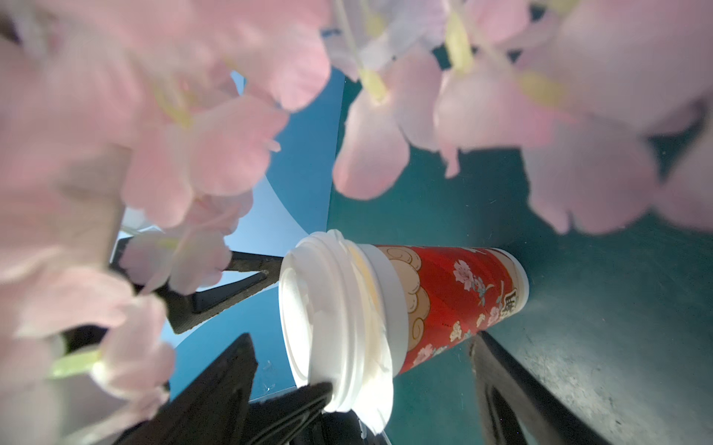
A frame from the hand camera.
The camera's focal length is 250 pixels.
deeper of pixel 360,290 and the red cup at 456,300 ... the red cup at 456,300
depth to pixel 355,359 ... 12 cm
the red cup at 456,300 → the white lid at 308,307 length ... 10 cm
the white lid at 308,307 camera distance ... 13 cm
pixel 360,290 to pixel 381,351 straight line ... 3 cm
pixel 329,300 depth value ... 12 cm
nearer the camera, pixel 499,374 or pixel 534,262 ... pixel 499,374
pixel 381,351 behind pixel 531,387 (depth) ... 5 cm
